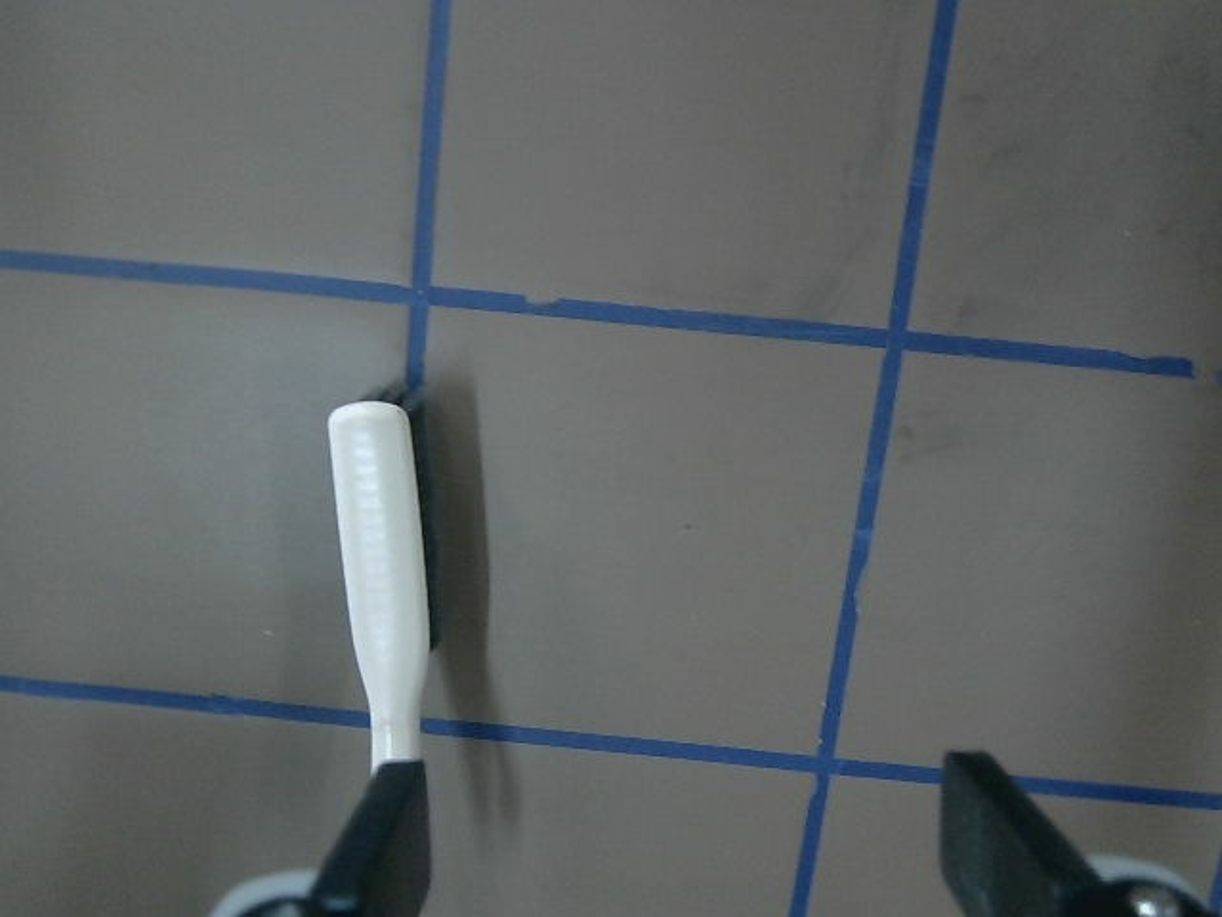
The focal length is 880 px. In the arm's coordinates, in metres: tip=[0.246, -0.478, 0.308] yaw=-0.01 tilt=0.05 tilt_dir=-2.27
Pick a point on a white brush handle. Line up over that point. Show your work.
White brush handle: at (371, 430)
Spot straight below the gripper: (657, 492)
Gap right in the picture: about -0.133 m
Gap up in the picture: about 0.041 m
Picture right, in the arm's axes = (cos(yaw), sin(yaw)) = (cos(-0.01), sin(-0.01)) = (1.000, -0.010)
Picture up, in the arm's axes = (-sin(yaw), cos(yaw)) = (0.010, 1.000)
Move = gap right * picture right + gap up * picture up = -0.133 * (1.000, -0.010) + 0.041 * (0.010, 1.000) = (-0.133, 0.042) m
Target = tip + move = (0.246, -0.478) + (-0.133, 0.042) = (0.113, -0.436) m
Distance to move = sqrt((-0.133)^2 + 0.042^2) = 0.139 m
Lined up already (within 0.02 m)? 0.139 >= 0.02, so no
